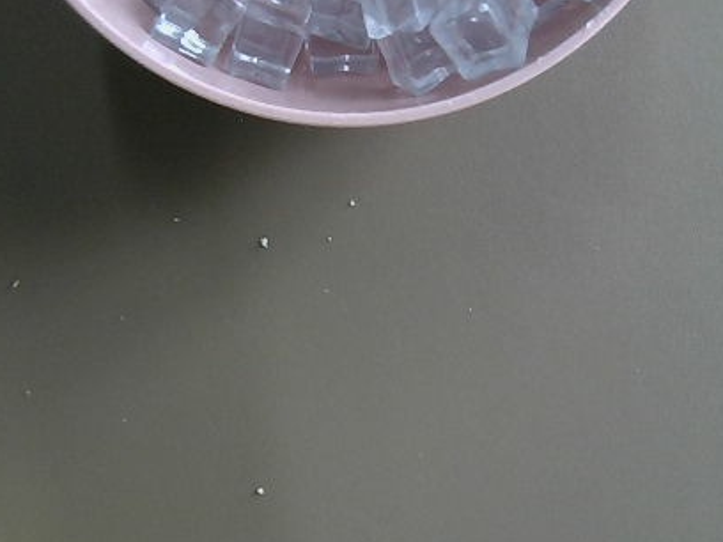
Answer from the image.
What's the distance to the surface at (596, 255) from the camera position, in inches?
12.6 in

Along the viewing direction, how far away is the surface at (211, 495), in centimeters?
33.2 cm

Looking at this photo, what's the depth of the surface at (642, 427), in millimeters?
325 mm

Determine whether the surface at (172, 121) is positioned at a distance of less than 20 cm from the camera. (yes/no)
No

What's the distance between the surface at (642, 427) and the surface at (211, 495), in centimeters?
17.5 cm

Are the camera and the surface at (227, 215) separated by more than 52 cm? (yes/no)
No

